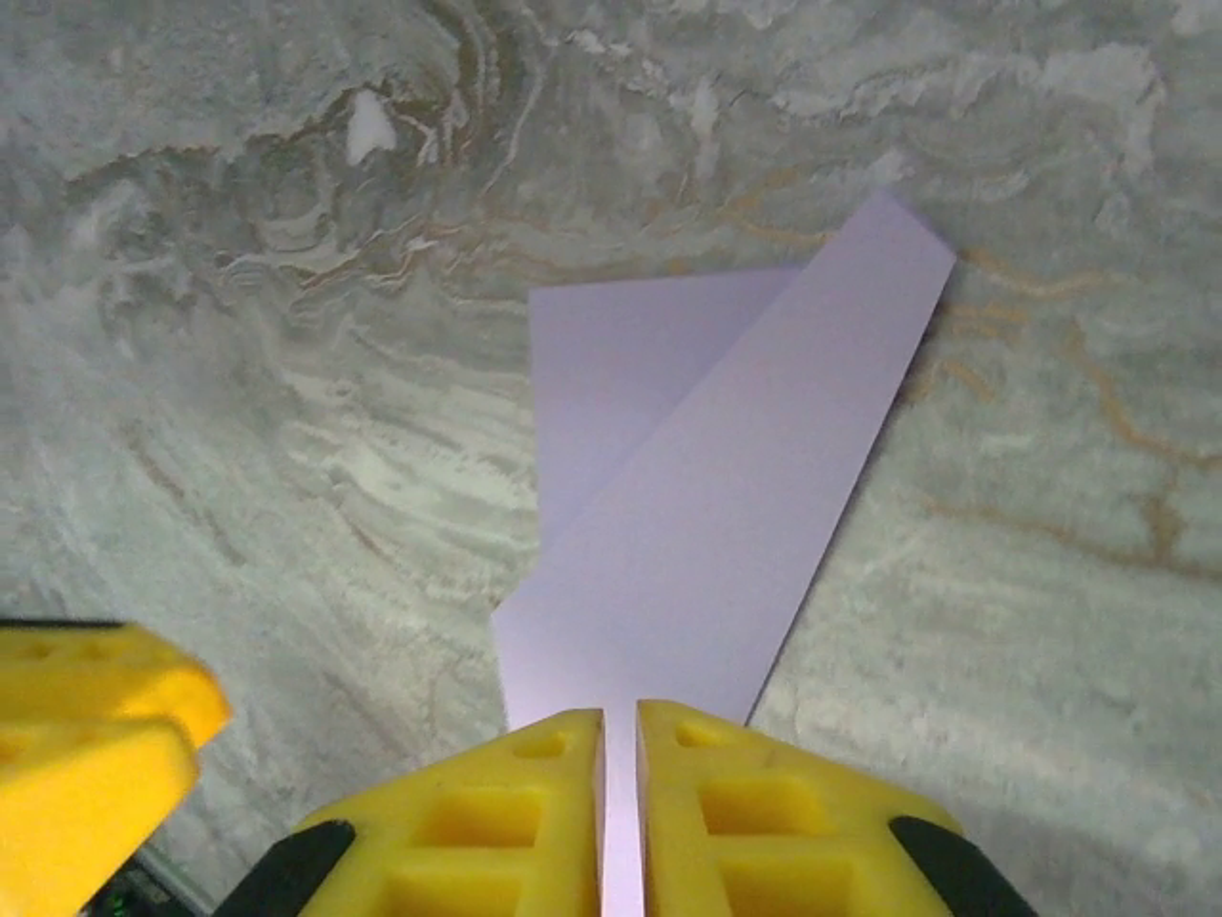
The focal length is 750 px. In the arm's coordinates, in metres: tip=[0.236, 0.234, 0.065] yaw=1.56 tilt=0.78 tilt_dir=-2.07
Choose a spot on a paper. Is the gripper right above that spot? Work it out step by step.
Paper: pixel (715, 405)
Spot straight below the gripper: (810, 635)
Offset right in the picture: about -0.017 m
Offset up in the picture: about 0.041 m
Picture right, in the arm's axes = (cos(yaw), sin(yaw)) = (cos(1.56), sin(1.56)) = (0.011, 1.000)
Picture up, in the arm's axes = (-sin(yaw), cos(yaw)) = (-1.000, 0.011)
Move = offset right * picture right + offset up * picture up = -0.017 * (0.011, 1.000) + 0.041 * (-1.000, 0.011) = (-0.041, -0.017) m
Goal = tip + move = (0.236, 0.234) + (-0.041, -0.017) = (0.195, 0.217) m
Length of the move = sqrt((-0.041)^2 + (-0.017)^2) = 0.044 m
Lined up (within 0.02 m)? 0.044 >= 0.02, so no
